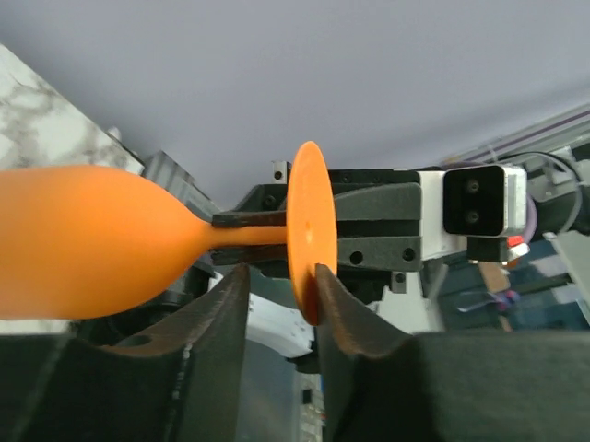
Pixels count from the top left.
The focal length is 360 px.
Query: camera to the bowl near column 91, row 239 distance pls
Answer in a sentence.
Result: It's 13.9 cm away.
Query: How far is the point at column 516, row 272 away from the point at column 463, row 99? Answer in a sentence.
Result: My estimate is 227.6 cm.
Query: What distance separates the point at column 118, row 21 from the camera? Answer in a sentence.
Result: It's about 48.9 cm away.
